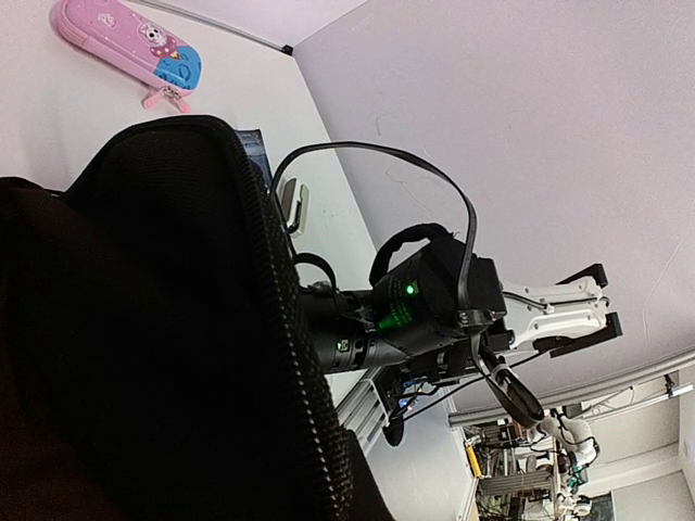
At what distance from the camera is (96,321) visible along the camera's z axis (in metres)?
0.103

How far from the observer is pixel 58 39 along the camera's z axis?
0.302m

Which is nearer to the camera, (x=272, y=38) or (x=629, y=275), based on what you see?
(x=629, y=275)

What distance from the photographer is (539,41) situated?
612mm

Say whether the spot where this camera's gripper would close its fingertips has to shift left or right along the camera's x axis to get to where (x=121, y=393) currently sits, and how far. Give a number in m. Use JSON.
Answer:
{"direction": "left", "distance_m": 0.066}

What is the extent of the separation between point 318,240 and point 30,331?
559 mm

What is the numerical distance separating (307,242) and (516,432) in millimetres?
2563

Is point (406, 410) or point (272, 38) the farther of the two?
point (272, 38)

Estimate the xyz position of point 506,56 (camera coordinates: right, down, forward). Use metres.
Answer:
(0.356, -0.416, 0.652)

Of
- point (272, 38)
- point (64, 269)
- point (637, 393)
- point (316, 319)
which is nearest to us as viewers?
point (64, 269)

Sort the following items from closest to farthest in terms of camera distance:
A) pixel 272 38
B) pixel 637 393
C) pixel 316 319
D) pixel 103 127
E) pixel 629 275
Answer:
pixel 316 319 → pixel 103 127 → pixel 629 275 → pixel 272 38 → pixel 637 393

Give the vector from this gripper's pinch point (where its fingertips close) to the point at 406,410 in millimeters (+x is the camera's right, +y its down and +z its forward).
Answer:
(135, 259, 586)

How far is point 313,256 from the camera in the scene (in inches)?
24.00

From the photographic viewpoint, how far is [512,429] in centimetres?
234.4

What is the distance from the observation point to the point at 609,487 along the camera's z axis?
3.520 meters

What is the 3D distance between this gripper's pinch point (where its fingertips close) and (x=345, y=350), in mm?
129

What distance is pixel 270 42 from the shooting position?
790 millimetres

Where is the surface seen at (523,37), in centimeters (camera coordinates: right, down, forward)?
(39.3, -45.8, 62.4)

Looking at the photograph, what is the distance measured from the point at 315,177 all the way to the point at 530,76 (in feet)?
1.652

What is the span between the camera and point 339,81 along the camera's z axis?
828 millimetres

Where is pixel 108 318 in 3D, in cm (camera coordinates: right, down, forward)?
(-7.4, 2.1, 10.3)

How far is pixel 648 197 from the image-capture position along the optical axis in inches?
22.67

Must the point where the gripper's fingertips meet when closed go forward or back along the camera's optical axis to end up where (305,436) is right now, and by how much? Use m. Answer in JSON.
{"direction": "back", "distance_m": 0.021}

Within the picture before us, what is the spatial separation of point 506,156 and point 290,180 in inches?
17.75

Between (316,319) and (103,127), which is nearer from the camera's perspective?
(316,319)

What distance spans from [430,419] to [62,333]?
0.836 m

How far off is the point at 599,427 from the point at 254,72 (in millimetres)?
5097
